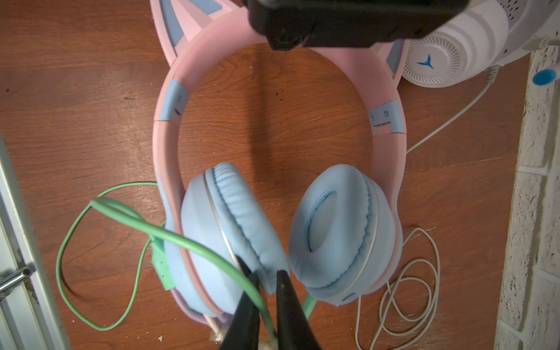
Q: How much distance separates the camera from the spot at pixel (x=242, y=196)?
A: Approx. 10.9 centimetres.
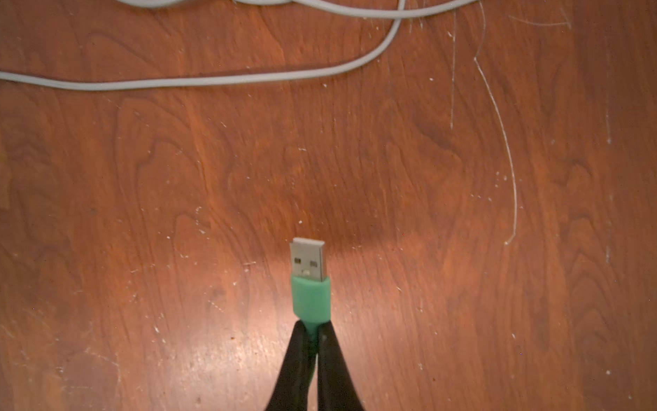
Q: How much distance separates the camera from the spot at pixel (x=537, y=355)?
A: Approx. 17.3 centimetres.
